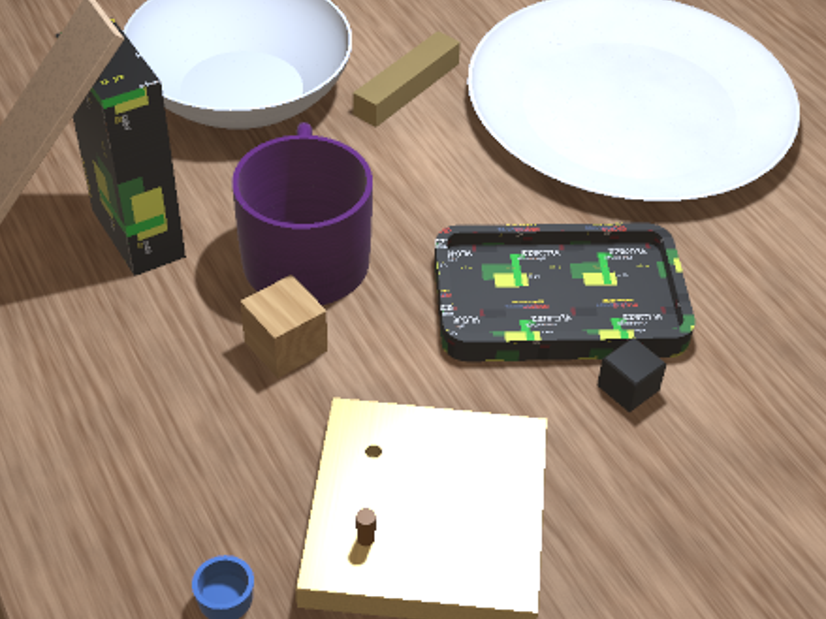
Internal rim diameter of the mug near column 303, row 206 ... 79 mm
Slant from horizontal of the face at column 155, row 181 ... 90°
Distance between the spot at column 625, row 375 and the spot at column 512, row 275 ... 117 mm
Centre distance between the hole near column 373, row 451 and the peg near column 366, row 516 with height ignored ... 56 mm
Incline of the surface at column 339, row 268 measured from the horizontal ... 88°
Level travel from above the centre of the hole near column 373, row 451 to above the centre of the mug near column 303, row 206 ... 174 mm
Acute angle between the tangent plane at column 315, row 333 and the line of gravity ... 0°
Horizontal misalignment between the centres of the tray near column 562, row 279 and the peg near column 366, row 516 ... 228 mm
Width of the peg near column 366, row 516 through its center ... 10 mm
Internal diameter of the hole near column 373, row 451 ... 9 mm
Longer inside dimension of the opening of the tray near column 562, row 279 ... 144 mm
